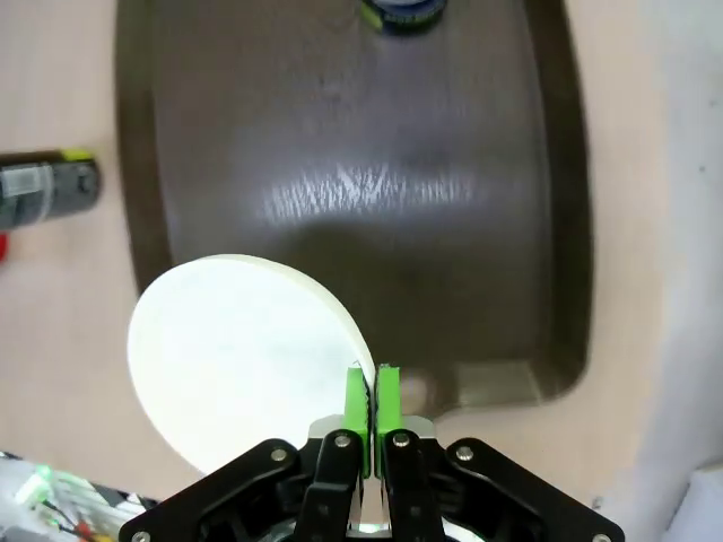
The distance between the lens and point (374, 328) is 0.260 m.
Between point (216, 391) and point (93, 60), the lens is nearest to point (216, 391).
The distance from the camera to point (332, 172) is 0.239 m.
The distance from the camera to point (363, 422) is 0.113 m.
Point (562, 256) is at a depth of 0.230 m.
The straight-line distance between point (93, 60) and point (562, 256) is 0.371 m.
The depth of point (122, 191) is 0.231 m.
